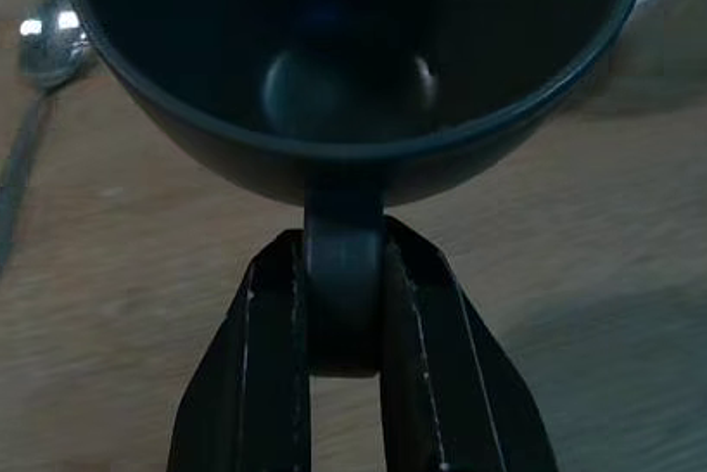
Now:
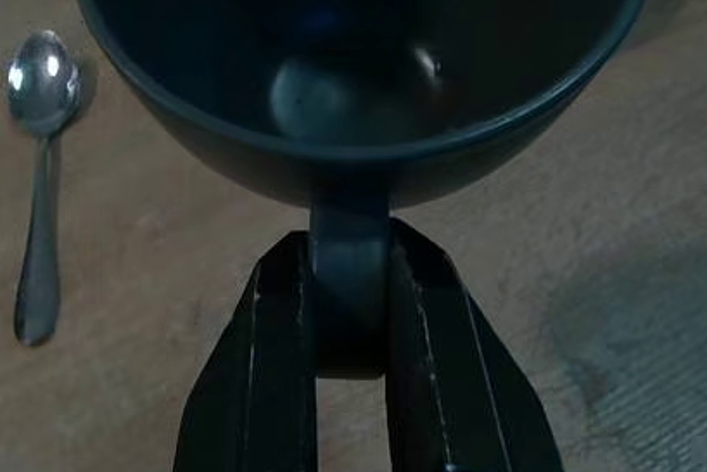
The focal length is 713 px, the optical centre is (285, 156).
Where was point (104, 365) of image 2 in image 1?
[28, 331]
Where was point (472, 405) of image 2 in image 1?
on the gripper
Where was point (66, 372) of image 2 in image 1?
out of view
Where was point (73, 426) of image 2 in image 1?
out of view
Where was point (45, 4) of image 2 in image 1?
out of view
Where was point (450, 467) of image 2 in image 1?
on the gripper
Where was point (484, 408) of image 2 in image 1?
on the gripper
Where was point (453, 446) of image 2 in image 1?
on the gripper
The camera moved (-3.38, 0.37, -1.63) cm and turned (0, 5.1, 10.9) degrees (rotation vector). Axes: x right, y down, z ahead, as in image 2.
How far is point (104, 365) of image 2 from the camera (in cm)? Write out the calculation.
Same point in image 1: (28, 331)
Lens distortion: small
With the camera's turn undone = (28, 331) rotated by (0, -5.1, -10.9) degrees = (-6, 390)
Shift in x = -6 − 104 = -110 px
Pixels from centre = -6 − 285 = -291 px
Depth = (focal length × move right − pixels from centre × move ahead) / shift = (713 × (-3.38) − (-291) × (-1.63)) / (-110) = (-2409.94 − 474.33) / (-110) = -2884.27 / (-110) = 26.2 cm
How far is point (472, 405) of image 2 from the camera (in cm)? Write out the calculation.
Same point in image 1: it moves with the camera, so can't triangulate
Estimated depth ≈ 7.1 cm
